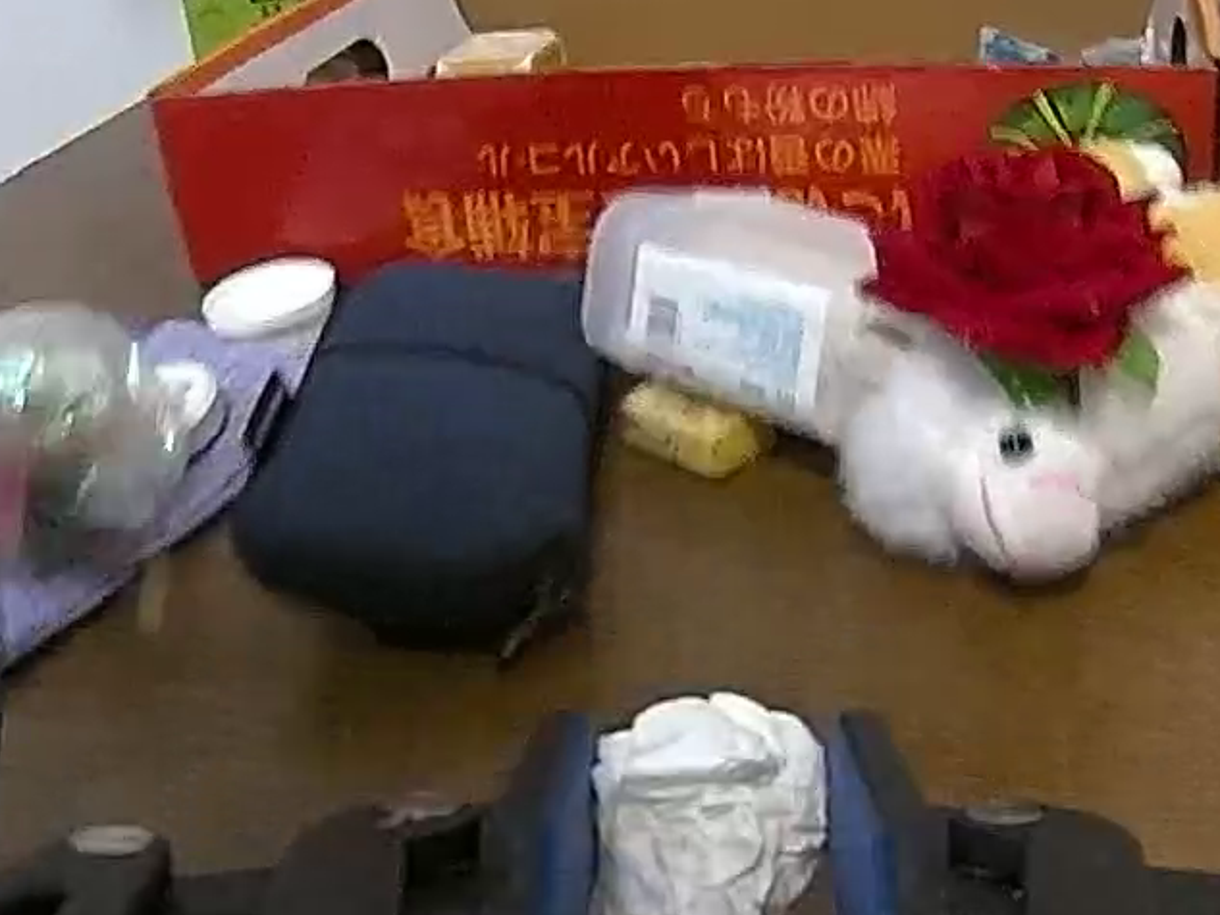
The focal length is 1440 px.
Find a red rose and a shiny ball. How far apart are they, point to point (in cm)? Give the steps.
Red rose: at (1020, 251), depth ≈ 26.0 cm
Shiny ball: at (41, 415), depth ≈ 29.5 cm
Offset across the image ≈ 20.9 cm
Depth offset = 29.5 - 26.0 = 3.5 cm
Distance = sqrt(offset across the image^2 + depth offset^2) = sqrt(20.9^2 + 3.5^2) = 21.2 cm
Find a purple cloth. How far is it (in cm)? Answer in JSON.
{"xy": [35, 559], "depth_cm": 30.8}
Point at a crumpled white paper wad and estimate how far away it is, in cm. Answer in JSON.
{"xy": [706, 848], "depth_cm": 12.1}
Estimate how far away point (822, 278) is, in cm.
30.7
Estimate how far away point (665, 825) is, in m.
0.122
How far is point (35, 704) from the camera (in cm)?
28.1
